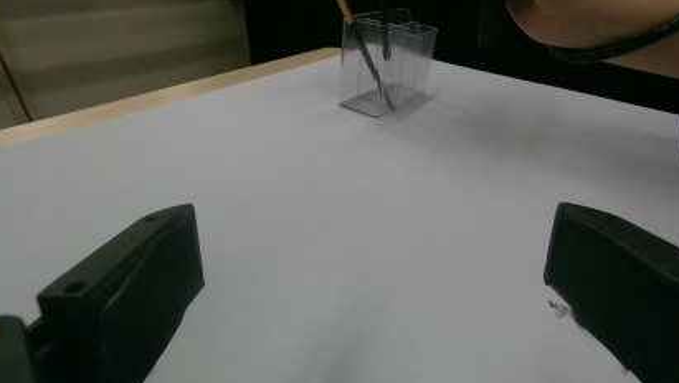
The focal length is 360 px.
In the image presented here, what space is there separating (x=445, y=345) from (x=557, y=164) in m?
0.260

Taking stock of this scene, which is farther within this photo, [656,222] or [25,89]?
[25,89]

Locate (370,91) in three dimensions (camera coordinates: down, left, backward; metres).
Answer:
(-0.113, -0.035, -0.406)

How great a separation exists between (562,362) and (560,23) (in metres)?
0.281

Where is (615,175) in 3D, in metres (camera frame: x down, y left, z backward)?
(-0.015, -0.268, -0.347)

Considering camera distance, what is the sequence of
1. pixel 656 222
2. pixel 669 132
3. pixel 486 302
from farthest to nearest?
pixel 669 132 → pixel 656 222 → pixel 486 302

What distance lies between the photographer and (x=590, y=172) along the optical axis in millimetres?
348

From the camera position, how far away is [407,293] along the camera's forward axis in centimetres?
21.1

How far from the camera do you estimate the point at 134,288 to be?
0.063 meters

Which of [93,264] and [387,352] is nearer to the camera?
[93,264]

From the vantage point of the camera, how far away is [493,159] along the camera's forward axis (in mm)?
357

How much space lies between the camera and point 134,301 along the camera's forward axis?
0.063 metres

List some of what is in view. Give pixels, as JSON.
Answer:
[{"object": "clear holder", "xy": [387, 63]}, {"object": "orange-tipped pencil", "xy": [342, 4]}]

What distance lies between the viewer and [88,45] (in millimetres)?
1285

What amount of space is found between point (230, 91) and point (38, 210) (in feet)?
0.876

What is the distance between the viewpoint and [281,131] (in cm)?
37.7

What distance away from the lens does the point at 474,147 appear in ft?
1.228

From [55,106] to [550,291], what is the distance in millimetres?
1609
